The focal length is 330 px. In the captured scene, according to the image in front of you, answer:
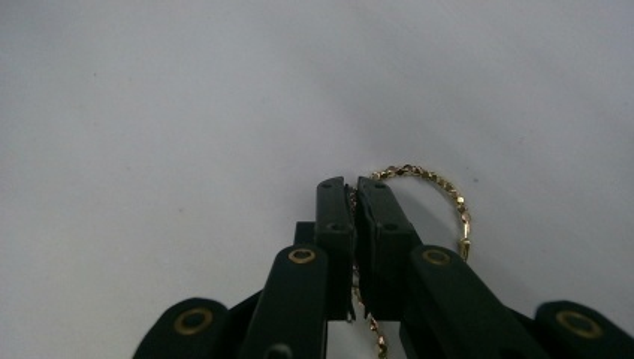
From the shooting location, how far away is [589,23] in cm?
12.2

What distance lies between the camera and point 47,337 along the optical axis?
0.114m

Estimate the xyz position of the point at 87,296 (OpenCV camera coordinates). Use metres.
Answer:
(-0.082, 0.042, 0.115)

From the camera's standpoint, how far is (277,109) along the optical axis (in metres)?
0.125

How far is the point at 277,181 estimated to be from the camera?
11.9 centimetres

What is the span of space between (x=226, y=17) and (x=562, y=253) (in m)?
0.154

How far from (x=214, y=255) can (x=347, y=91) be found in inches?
3.05

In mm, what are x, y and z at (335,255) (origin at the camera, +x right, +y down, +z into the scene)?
(4, 17, 72)

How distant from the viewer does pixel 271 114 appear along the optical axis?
0.410 ft

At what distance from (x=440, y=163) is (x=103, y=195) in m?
0.126

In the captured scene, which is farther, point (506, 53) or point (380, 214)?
point (506, 53)

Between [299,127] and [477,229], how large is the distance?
7.2 centimetres

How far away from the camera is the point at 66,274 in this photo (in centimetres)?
11.8

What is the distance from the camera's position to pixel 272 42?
13.2cm

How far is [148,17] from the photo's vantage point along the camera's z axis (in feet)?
0.458

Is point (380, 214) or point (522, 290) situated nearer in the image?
point (380, 214)

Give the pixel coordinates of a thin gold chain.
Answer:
(444, 186)

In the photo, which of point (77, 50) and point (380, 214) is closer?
point (380, 214)
